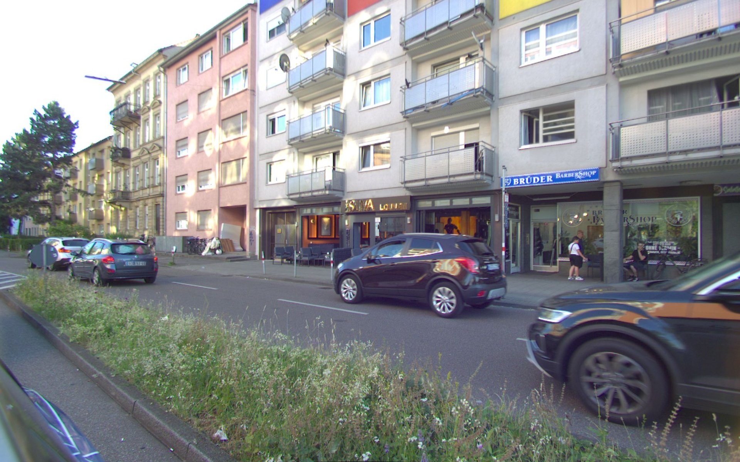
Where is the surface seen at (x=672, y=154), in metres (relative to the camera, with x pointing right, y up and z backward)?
(8.03, 1.90, -10.03)

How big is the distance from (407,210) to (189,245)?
17.0m

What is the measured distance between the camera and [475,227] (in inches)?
840

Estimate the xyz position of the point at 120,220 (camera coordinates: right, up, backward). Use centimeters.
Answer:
(-2502, 91, -3952)

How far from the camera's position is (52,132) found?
39.1 m

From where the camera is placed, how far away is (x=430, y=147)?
16241 mm

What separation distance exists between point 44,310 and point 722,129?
14987mm

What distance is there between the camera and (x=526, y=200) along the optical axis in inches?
615

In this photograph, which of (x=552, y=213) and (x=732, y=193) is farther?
(x=552, y=213)

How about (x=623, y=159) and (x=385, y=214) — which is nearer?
(x=623, y=159)

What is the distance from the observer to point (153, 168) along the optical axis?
33828mm

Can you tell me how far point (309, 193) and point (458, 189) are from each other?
7.74 m

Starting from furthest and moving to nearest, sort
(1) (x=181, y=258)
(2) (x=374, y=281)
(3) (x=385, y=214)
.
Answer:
(1) (x=181, y=258), (3) (x=385, y=214), (2) (x=374, y=281)

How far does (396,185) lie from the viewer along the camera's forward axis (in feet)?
54.8

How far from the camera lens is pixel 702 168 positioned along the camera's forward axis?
33.6 ft

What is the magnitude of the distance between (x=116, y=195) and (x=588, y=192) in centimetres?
3911

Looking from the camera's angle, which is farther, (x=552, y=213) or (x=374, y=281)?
(x=552, y=213)

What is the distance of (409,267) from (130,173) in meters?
38.8

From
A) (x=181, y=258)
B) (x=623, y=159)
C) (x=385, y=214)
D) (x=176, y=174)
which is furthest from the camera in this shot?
(x=176, y=174)

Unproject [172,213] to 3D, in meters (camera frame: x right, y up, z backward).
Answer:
(-15.79, 1.30, -31.63)

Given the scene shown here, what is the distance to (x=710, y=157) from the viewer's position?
9.67m

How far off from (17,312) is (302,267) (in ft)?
39.9

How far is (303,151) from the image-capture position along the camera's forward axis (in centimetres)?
2098
